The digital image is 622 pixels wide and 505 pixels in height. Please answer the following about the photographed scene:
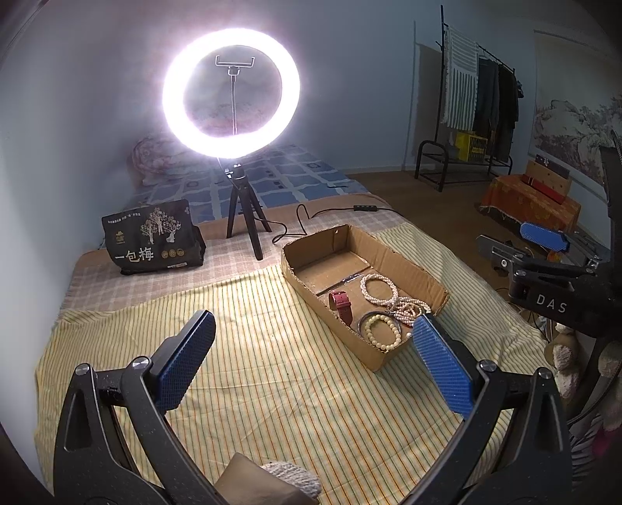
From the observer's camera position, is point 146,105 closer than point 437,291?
No

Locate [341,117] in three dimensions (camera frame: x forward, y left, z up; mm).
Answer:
(1707, -237, 1018)

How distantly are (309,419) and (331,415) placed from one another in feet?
0.090

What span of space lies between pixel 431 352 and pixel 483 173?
10.682 feet

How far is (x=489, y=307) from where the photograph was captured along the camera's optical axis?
1.203 feet

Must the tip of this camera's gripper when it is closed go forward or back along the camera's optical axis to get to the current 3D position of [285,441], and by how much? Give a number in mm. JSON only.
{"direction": "forward", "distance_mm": 82}

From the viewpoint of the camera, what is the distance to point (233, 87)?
352mm

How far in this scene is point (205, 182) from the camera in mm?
963

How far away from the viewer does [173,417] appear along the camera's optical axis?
8.49 inches

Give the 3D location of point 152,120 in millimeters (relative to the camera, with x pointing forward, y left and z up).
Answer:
(1006, 912, 716)

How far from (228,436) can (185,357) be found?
24.3 centimetres

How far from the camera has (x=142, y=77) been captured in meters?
0.845

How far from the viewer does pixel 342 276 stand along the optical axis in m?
0.445

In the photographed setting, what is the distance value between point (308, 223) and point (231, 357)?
40.2 cm

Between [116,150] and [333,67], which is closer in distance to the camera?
[116,150]

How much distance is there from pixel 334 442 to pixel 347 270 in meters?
0.312

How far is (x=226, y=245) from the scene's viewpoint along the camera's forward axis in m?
0.549

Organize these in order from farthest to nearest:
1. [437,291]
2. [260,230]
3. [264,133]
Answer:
[260,230] → [264,133] → [437,291]

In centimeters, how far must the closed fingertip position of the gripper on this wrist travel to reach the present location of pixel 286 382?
21.4

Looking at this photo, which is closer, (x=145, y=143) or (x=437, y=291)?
(x=437, y=291)

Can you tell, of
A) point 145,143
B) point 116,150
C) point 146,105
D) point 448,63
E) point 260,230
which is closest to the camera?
point 260,230

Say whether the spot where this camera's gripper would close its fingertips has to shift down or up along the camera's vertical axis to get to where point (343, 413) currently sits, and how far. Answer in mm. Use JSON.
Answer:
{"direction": "down", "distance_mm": 176}

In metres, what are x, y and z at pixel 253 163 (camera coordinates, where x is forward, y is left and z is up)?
(1.183, 0.307, 0.431)

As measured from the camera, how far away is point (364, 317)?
362 mm

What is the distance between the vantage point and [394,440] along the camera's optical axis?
20.6cm

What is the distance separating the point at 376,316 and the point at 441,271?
20.6cm

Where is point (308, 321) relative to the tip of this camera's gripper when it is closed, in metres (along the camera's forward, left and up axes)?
(0.236, 0.004, -0.086)
